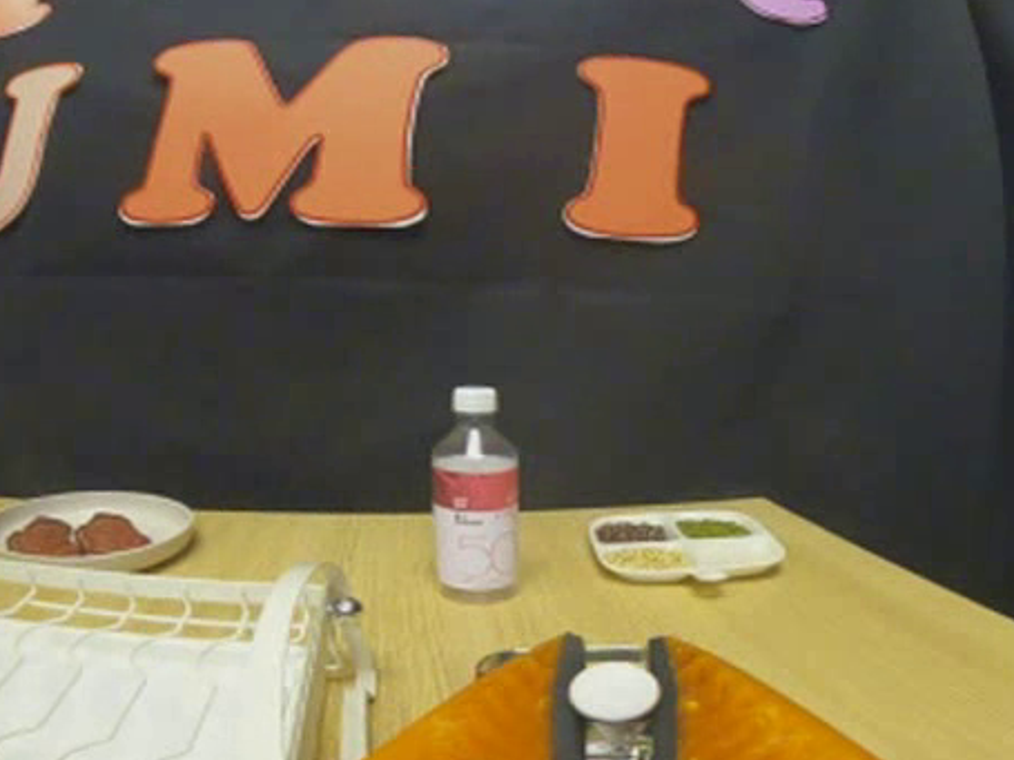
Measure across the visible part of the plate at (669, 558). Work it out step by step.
Real span ≈ 16.2 cm
Opposite edges: (591, 546), (781, 546)
Span in pixels = 781 - 591 = 190 px
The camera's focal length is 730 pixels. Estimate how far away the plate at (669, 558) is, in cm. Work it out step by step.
Distance from the camera = focal length * real span / span in pixels = 730 * 16.2 / 190 = 62.2 cm
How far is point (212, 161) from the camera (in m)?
0.681
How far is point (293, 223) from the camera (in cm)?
70.6
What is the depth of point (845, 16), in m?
0.825
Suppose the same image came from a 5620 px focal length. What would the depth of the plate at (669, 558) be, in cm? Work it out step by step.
Distance from the camera = focal length * real span / span in pixels = 5620 * 16.2 / 190 = 479.2 cm
